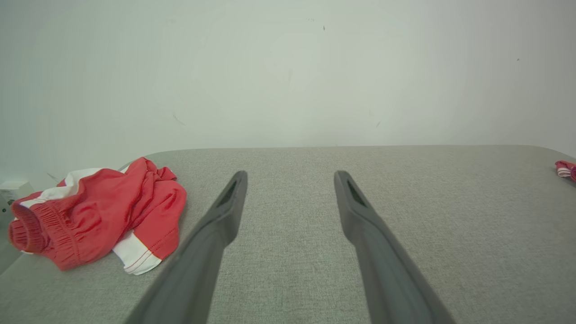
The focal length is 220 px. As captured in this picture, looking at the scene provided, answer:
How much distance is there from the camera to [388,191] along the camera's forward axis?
315 millimetres

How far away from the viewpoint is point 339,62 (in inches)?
21.56

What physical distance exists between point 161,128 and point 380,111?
0.606 metres

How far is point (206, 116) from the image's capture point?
593 millimetres

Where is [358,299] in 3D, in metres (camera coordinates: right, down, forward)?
(0.065, 0.127, 0.191)

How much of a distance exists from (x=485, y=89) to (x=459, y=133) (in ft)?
0.445

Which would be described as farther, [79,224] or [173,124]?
[173,124]

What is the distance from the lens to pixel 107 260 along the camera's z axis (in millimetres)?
227

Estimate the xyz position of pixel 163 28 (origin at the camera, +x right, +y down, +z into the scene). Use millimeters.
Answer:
(-285, -297, 501)

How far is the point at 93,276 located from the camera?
21.1 centimetres

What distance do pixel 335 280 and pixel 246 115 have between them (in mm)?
477

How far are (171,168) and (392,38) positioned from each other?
0.576 m

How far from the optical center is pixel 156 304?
0.164 ft

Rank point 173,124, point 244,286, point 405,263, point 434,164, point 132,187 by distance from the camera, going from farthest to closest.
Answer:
point 173,124
point 434,164
point 132,187
point 244,286
point 405,263

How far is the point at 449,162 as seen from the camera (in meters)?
0.403

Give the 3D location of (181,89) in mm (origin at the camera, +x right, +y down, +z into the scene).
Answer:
(-268, -169, 562)

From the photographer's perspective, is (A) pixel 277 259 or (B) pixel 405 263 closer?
(B) pixel 405 263

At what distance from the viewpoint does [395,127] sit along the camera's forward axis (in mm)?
626

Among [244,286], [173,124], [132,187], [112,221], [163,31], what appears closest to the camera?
[244,286]

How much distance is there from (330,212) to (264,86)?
0.397 metres

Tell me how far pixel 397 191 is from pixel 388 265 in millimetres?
284

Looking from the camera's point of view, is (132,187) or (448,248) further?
(132,187)

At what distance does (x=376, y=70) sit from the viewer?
0.558m
